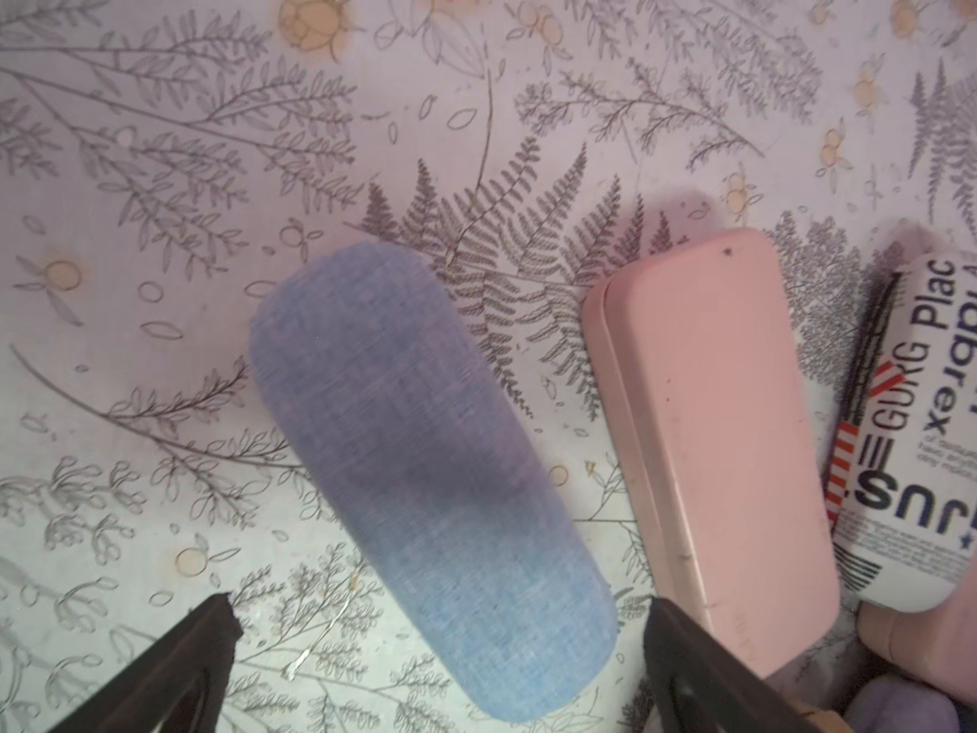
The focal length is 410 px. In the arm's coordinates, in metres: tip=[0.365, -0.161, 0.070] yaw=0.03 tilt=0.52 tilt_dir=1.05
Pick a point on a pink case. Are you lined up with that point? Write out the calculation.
Pink case: at (686, 324)
Spot straight below the gripper: (426, 557)
Error right in the picture ≈ 0.093 m
Error up in the picture ≈ 0.065 m
Picture right, in the arm's axes = (cos(yaw), sin(yaw)) = (cos(0.03), sin(0.03)) = (1.000, 0.030)
Picture up, in the arm's axes = (-sin(yaw), cos(yaw)) = (-0.030, 1.000)
Move = error right × picture right + error up × picture up = 0.093 × (1.000, 0.030) + 0.065 × (-0.030, 1.000) = (0.091, 0.068) m
Goal = tip + move = (0.365, -0.161) + (0.091, 0.068) = (0.456, -0.093) m
Length of the move = √(0.091² + 0.068²) = 0.114 m
Lined up (within 0.02 m)? 0.114 ≥ 0.02, so no
